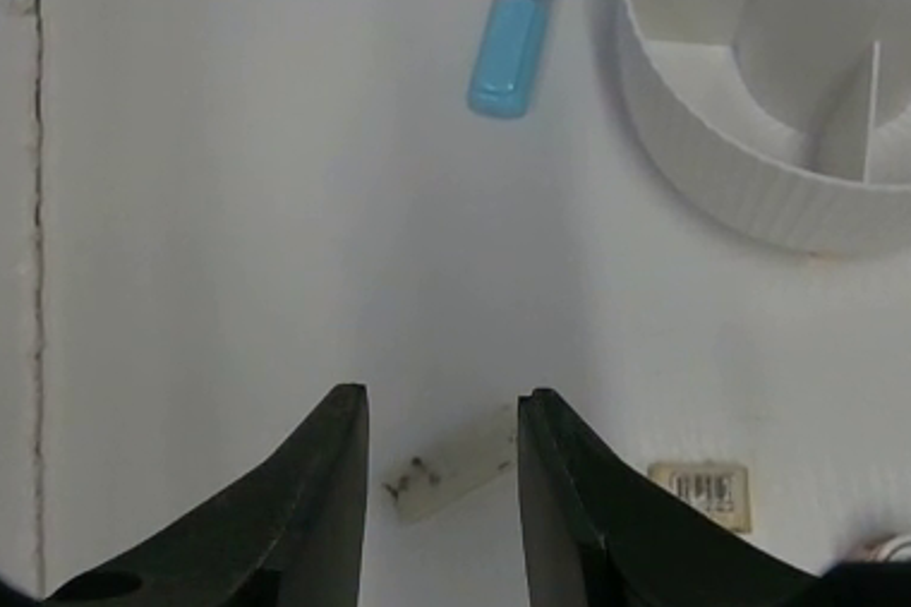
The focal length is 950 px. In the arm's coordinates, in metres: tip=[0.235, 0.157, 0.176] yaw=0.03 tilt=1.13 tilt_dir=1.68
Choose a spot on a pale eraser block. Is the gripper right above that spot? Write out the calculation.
Pale eraser block: pixel (454, 478)
Where the gripper would land: (531, 484)
Error right in the picture: about -0.026 m
Error up in the picture: about 0.002 m
Picture right, in the arm's axes = (cos(yaw), sin(yaw)) = (cos(0.03), sin(0.03)) = (1.000, 0.030)
Picture up, in the arm's axes = (-sin(yaw), cos(yaw)) = (-0.030, 1.000)
Move = error right * picture right + error up * picture up = -0.026 * (1.000, 0.030) + 0.002 * (-0.030, 1.000) = (-0.026, 0.001) m
Goal = tip + move = (0.235, 0.157) + (-0.026, 0.001) = (0.209, 0.158) m
Distance to move = sqrt((-0.026)^2 + 0.001^2) = 0.026 m
Lined up (within 0.02 m)? 0.026 >= 0.02, so no
